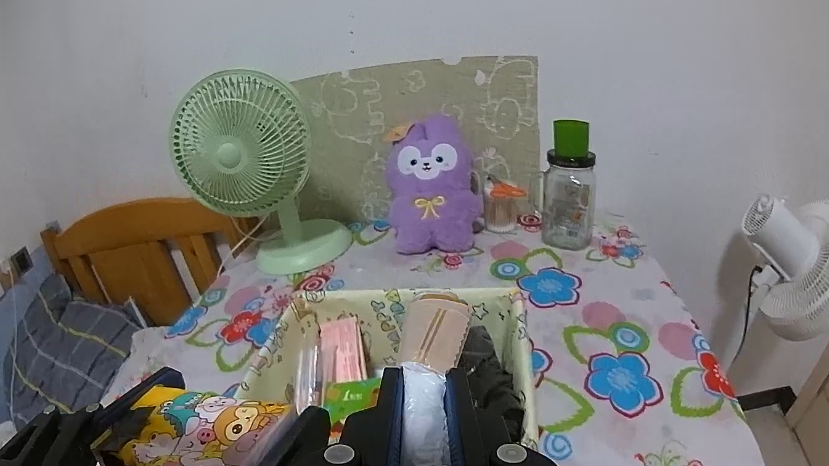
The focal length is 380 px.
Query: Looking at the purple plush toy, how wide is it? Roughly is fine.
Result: It measures about 12 cm.
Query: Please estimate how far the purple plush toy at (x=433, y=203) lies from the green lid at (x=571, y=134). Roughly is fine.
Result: 22 cm or so.
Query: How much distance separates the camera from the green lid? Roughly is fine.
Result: Close to 46 cm.
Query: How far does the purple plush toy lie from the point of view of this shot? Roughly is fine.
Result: Looks like 55 cm.
